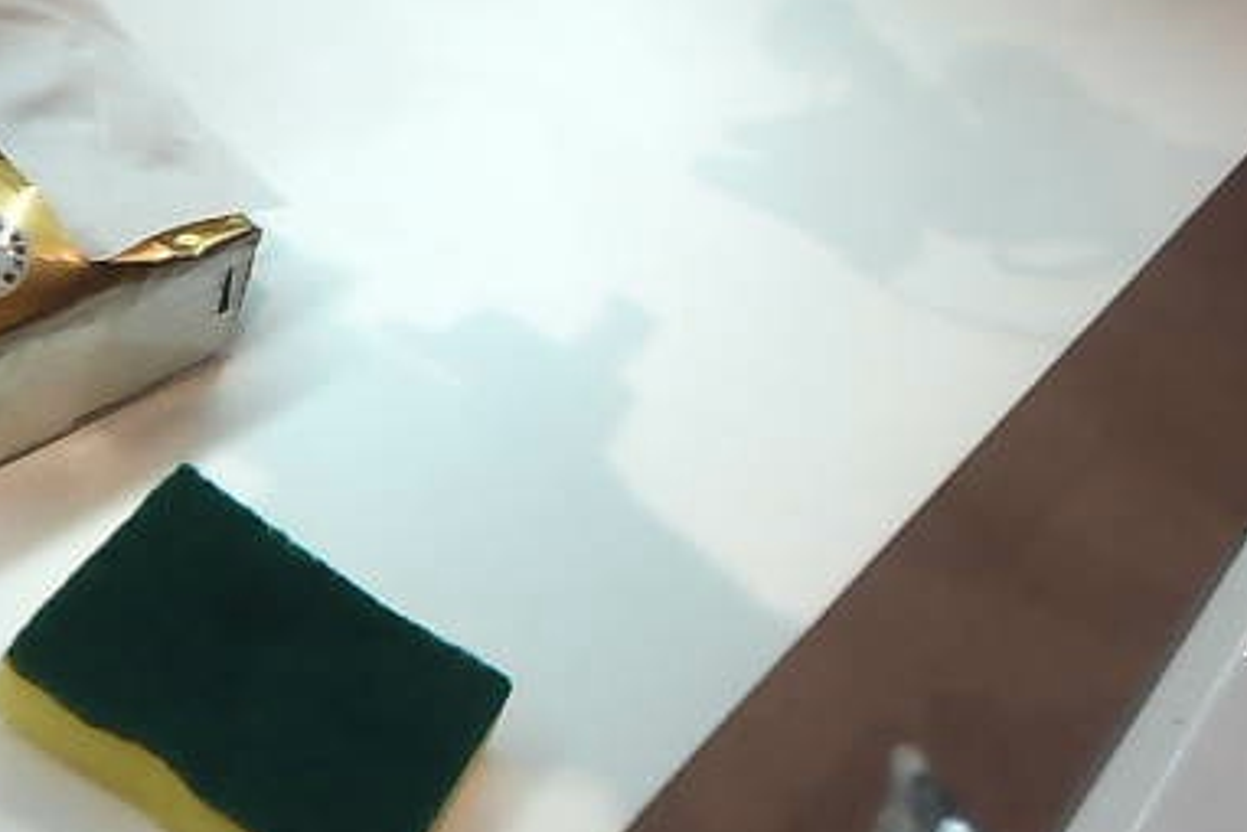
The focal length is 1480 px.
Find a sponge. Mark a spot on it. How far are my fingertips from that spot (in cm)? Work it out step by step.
Where the fingertips would meet: pixel (369, 826), depth ≈ 9.5 cm
Sponge: pixel (207, 670), depth ≈ 34.4 cm
Ahead = object depth - fingertip depth = 34.4 - 9.5 = 24.9 cm
Right of the fingertips ≈ -6.2 cm
Down from the fingertips ≈ 6.4 cm
Distance = √(ahead² + right² + down²) = √(24.9² + (-6.2)² + 6.4²) = 26.4 cm
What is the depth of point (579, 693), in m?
0.404
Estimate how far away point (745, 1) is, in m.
0.692
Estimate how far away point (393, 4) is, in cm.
59.9
